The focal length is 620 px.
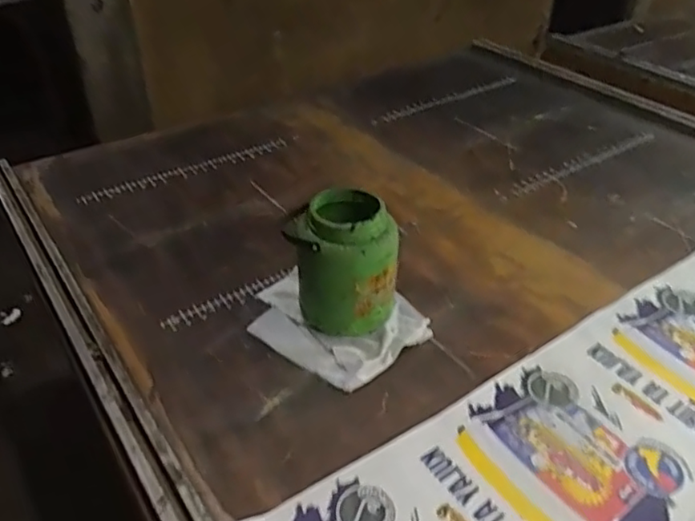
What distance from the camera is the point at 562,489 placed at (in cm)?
83.1

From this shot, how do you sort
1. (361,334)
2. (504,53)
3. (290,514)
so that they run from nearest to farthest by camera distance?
(290,514), (361,334), (504,53)

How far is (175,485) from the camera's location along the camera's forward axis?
0.823 m

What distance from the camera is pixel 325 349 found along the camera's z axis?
40.13 inches

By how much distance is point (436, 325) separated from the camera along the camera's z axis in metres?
1.080

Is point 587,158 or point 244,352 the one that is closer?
point 244,352

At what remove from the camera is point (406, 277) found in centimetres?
117.6

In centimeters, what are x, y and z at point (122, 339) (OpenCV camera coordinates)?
(-39.4, 13.8, 108.3)

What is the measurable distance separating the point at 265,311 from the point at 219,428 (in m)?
0.247

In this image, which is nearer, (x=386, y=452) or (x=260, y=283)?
(x=386, y=452)

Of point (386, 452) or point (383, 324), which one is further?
point (383, 324)

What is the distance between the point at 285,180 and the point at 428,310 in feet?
2.524

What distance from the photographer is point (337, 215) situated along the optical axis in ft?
3.298

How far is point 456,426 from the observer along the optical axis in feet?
2.967

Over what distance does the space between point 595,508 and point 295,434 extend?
1.353ft

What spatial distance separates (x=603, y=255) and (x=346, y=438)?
0.682 meters

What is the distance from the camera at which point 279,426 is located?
0.916 m

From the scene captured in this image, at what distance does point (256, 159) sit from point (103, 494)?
4.229 ft

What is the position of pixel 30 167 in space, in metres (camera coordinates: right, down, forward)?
(-0.841, -0.247, 1.637)

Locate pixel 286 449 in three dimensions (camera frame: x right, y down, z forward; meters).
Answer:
(-0.086, 0.265, 0.871)

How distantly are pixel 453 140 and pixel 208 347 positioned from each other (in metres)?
1.019

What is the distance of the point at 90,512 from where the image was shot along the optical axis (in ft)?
6.824

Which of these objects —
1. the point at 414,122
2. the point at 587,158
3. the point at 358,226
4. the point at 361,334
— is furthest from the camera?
the point at 414,122
